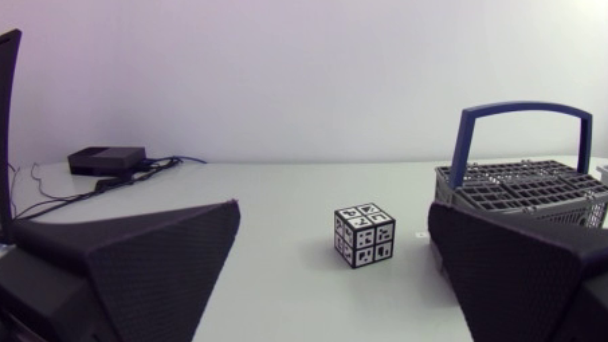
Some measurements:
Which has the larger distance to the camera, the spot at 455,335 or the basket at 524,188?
the basket at 524,188

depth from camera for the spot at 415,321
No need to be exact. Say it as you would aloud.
twenty-eight centimetres

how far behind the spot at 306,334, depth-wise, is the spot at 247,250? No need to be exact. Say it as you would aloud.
fifteen centimetres

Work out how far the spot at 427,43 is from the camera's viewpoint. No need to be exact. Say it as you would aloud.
sixty-nine centimetres

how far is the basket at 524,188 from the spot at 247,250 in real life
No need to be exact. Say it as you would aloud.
thirty-seven centimetres

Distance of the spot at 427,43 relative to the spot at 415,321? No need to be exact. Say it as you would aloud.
sixty-seven centimetres

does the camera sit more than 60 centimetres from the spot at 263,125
yes

